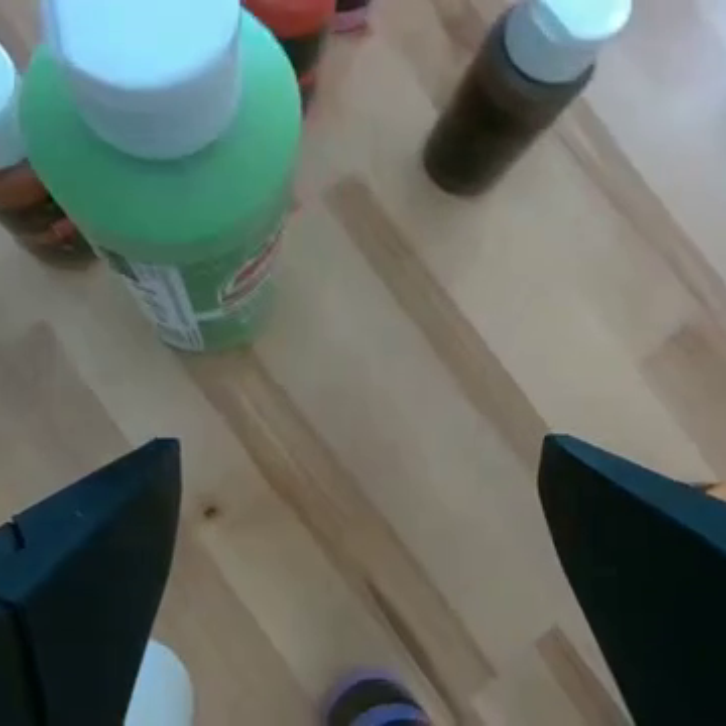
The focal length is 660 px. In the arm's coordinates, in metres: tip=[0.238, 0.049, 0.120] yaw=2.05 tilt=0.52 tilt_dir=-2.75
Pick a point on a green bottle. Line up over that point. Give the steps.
Green bottle: pixel (168, 172)
Spot straight below the gripper: (326, 463)
Error right in the image ≈ -0.036 m
Error up in the image ≈ 0.048 m
Image right, in the arm's axes = (cos(yaw), sin(yaw)) = (cos(2.05), sin(2.05)) = (-0.461, 0.887)
Image up, in the arm's axes = (-sin(yaw), cos(yaw)) = (-0.887, -0.461)
Move = error right * image right + error up * image up = -0.036 * (-0.461, 0.887) + 0.048 * (-0.887, -0.461) = (-0.026, -0.054) m
Target = tip + move = (0.238, 0.049) + (-0.026, -0.054) = (0.212, -0.005) m
Length of the move = sqrt((-0.026)^2 + (-0.054)^2) = 0.060 m
Lined up already (within 0.02 m)? 0.060 >= 0.02, so no
